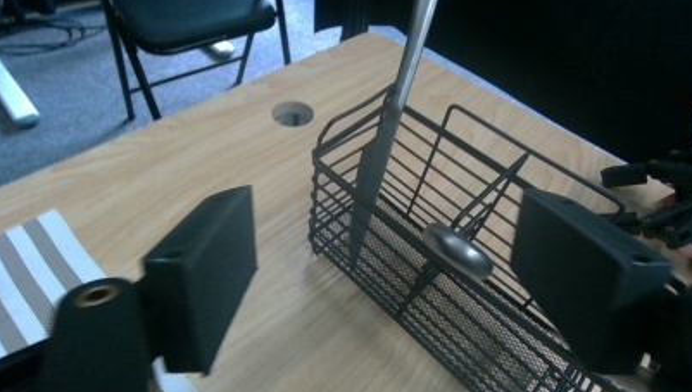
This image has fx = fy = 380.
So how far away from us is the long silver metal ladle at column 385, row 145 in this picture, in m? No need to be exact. 0.26 m
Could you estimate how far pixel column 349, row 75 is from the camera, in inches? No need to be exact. 20 in
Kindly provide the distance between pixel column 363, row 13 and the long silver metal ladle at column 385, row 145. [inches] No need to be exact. 52 in
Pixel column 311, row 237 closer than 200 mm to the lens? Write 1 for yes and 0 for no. 0
